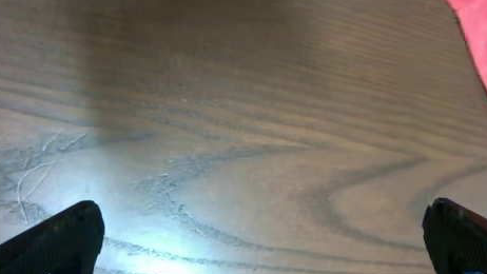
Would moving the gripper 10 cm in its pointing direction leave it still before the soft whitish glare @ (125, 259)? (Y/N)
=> N
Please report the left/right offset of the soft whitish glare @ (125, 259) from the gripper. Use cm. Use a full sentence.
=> The TCP must translate sideways to align with the soft whitish glare @ (125, 259), by 8.3 cm to the left.
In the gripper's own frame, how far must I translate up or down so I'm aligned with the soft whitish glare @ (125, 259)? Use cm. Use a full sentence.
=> The up/down move of the end effector in its own frame that lines it up with the soft whitish glare @ (125, 259) is 10.6 cm down.
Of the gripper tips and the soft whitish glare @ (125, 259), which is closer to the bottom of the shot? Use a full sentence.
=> The soft whitish glare @ (125, 259) is closer to the bottom edge than the gripper tips.
